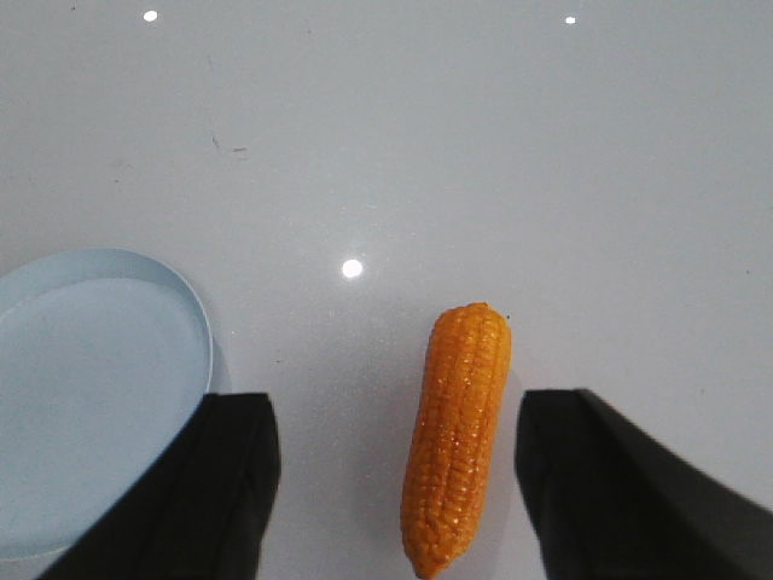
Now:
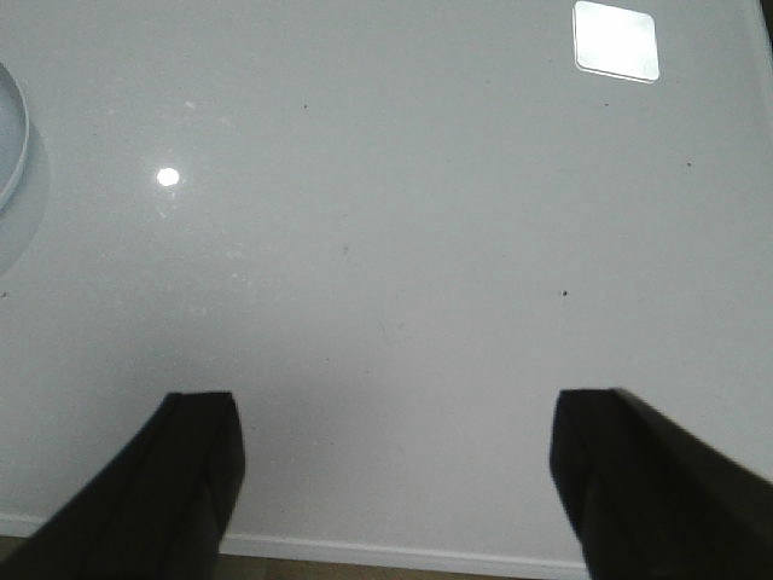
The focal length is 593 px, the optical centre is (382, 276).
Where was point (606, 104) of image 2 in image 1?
out of view
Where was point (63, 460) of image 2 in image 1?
out of view
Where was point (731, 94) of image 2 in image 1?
out of view
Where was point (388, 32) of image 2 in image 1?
[606, 217]
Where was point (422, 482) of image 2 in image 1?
out of view
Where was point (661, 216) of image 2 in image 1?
out of view
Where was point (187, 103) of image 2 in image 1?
[375, 323]
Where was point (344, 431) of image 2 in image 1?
out of view
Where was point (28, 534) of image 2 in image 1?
out of view
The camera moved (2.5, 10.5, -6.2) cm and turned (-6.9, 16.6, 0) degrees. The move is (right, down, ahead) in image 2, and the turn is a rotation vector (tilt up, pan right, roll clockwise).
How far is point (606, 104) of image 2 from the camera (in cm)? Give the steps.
Match in image 1: out of view, so can't triangulate
Estimated depth ~ 47.9 cm
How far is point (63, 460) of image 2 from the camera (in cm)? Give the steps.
Match in image 1: out of view, so can't triangulate
Estimated depth ~ 31.3 cm
